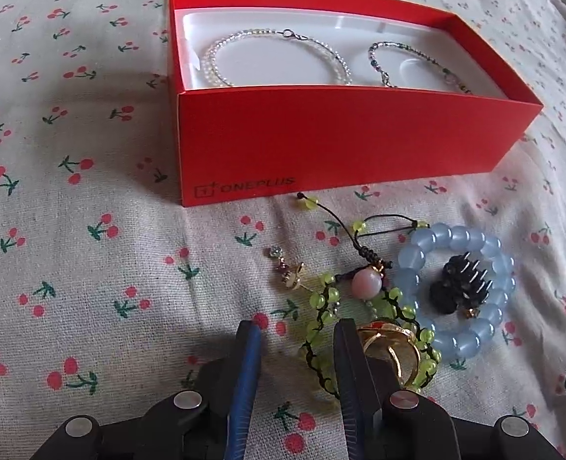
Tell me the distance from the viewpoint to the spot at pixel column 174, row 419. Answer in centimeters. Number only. 7.0
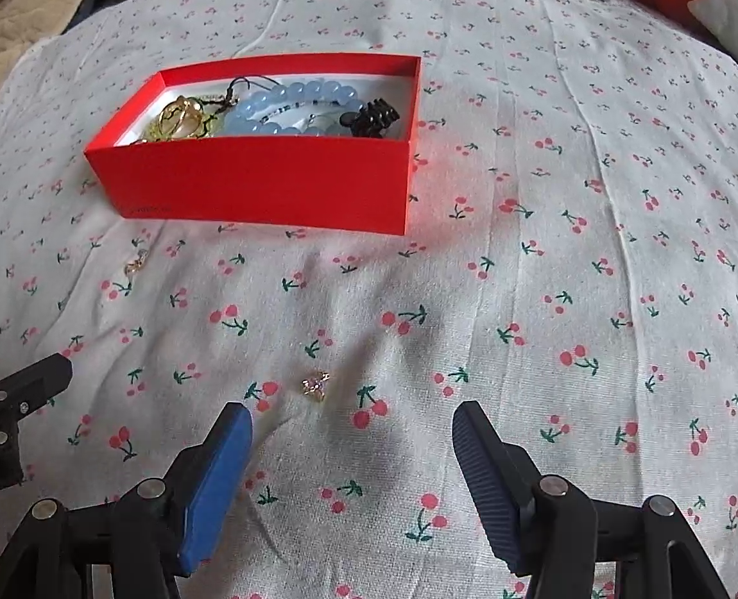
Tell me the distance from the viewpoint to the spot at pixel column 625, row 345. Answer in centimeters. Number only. 15.3
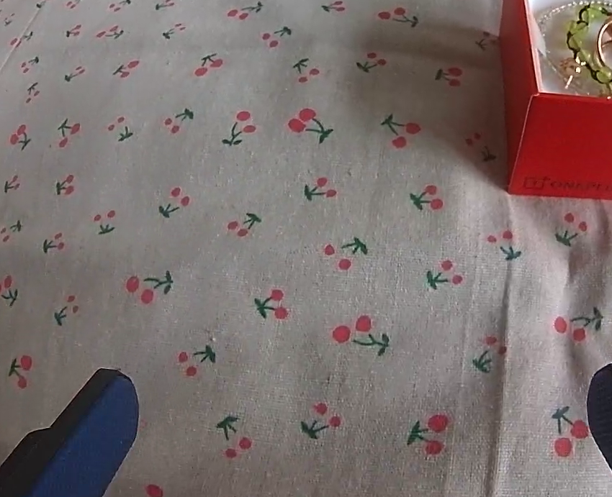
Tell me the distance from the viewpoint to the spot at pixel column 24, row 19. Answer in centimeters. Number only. 30.8
